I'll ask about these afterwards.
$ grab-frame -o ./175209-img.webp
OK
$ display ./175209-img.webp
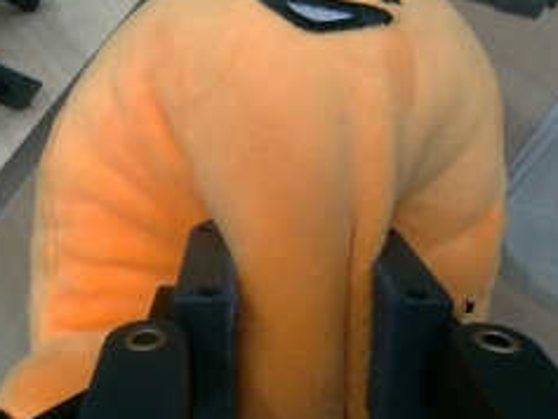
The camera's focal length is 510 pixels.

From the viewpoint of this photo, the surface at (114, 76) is 99 millimeters away.
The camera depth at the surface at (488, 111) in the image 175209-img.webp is 113 millimeters.
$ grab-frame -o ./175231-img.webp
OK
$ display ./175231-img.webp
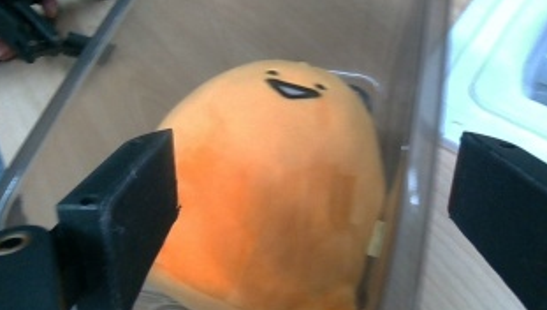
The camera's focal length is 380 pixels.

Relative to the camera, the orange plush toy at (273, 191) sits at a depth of 165 millimeters.
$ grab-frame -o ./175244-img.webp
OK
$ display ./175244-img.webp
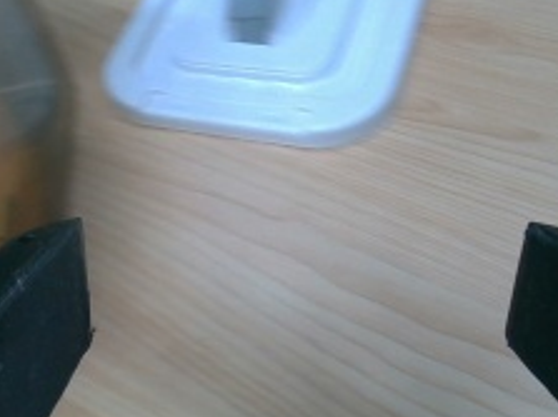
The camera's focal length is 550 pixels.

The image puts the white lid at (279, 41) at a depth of 313 millimeters.
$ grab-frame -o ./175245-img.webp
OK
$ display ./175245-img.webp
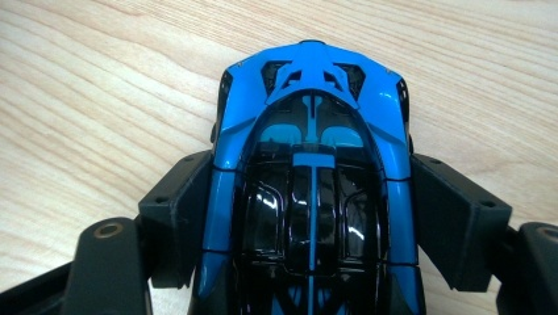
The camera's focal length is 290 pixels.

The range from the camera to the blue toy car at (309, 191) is 78 millimeters.
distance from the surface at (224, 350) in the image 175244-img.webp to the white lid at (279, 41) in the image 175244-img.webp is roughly 180 millimeters
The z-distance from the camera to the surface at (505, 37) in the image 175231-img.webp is 305 millimeters.
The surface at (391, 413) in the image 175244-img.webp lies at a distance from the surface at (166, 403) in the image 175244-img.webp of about 88 millimeters.
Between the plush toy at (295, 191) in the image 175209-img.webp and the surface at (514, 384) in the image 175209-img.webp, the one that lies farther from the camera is the plush toy at (295, 191) in the image 175209-img.webp.
